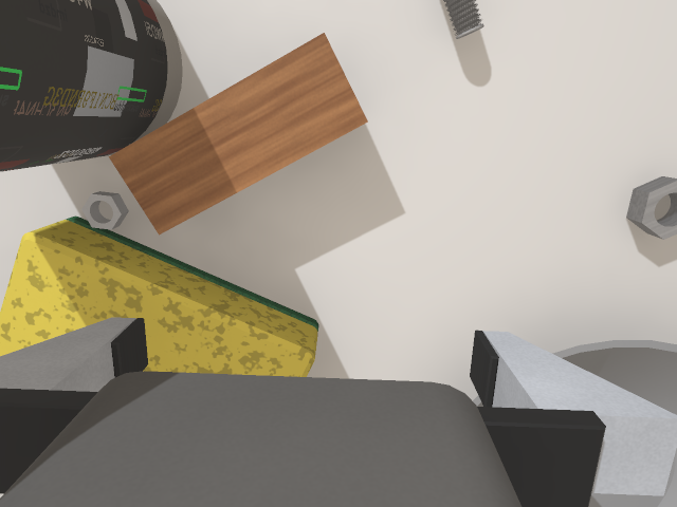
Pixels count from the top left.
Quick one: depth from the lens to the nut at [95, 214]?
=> About 17.9 cm.
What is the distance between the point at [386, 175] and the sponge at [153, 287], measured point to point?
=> About 9.2 cm.
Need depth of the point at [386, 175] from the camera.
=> About 17.8 cm.
